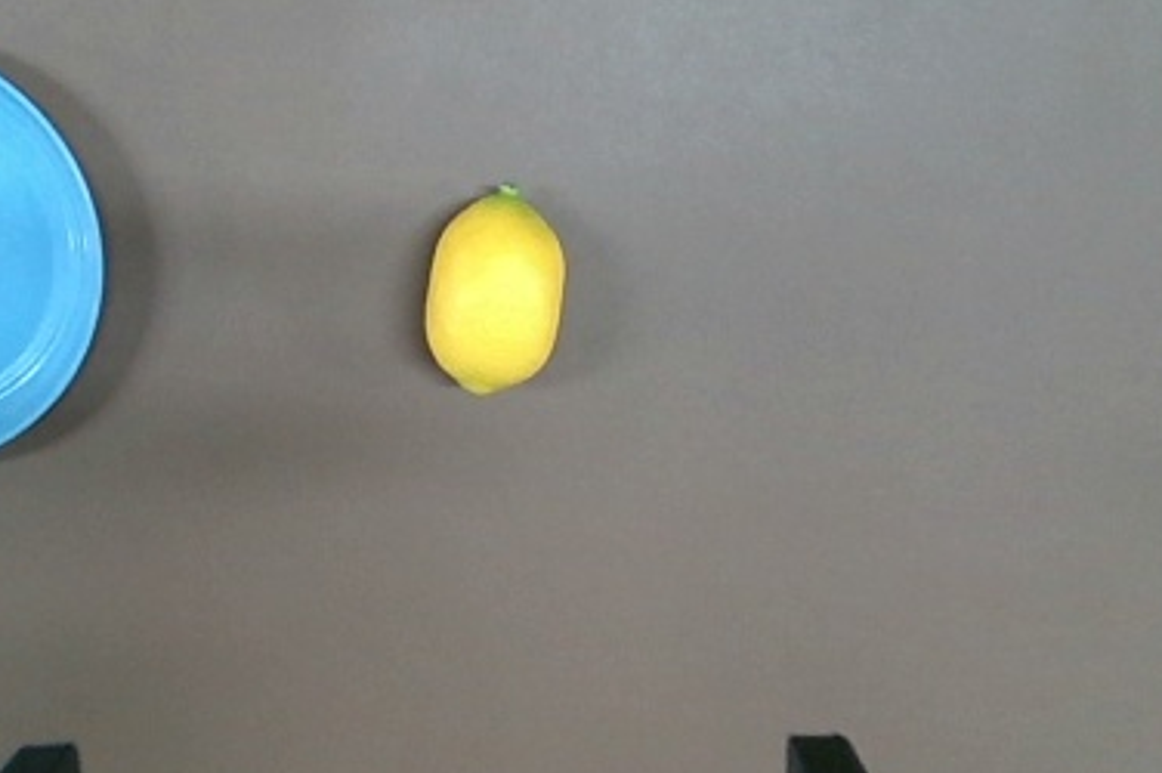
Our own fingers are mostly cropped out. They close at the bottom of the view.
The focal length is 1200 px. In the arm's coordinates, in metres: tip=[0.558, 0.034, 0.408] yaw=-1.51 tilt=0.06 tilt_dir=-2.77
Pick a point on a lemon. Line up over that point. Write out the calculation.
Lemon: at (496, 289)
Where the gripper would land: (469, 319)
Offset right in the image: about 0.012 m
Offset up in the image: about 0.013 m
Image right, in the arm's axes = (cos(yaw), sin(yaw)) = (cos(-1.51), sin(-1.51)) = (0.061, -0.998)
Image up, in the arm's axes = (-sin(yaw), cos(yaw)) = (0.998, 0.061)
Move = offset right * image right + offset up * image up = 0.012 * (0.061, -0.998) + 0.013 * (0.998, 0.061) = (0.014, -0.011) m
Goal = tip + move = (0.558, 0.034) + (0.014, -0.011) = (0.572, 0.023) m
Length of the move = sqrt(0.014^2 + (-0.011)^2) = 0.018 m
Lined up to begin with (within 0.02 m)? 0.018 < 0.02, so yes
